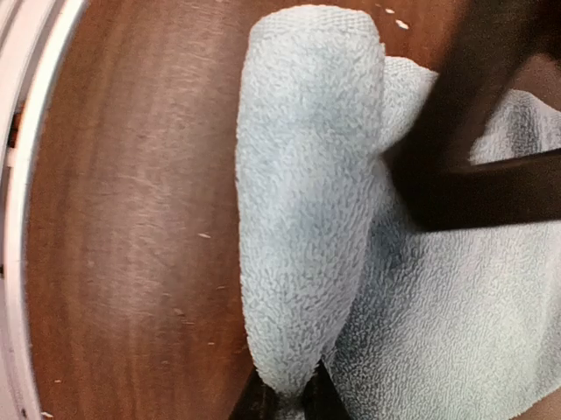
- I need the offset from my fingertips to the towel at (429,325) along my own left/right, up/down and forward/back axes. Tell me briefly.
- Should be 5.6 cm right, 0.3 cm up and 1.3 cm forward.
